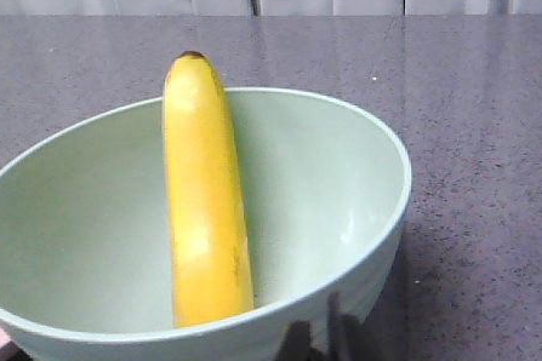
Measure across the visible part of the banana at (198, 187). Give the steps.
True span ≈ 3.8 cm
Edge pixels: (168, 190), (241, 185)
Span in pixels = √((241 − 168)² + (190 − 185)²) = 73 px
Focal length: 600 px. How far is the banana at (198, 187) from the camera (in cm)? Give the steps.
Depth = focal length × true span ÷ span in pixels = 600 × 3.8 ÷ 73 = 31.2 cm
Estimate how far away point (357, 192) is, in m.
0.325
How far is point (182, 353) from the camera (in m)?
0.197
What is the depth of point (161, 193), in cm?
35.9
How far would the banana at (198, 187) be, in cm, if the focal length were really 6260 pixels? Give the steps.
Depth = focal length × true span ÷ span in pixels = 6260 × 3.8 ÷ 73 = 325.9 cm
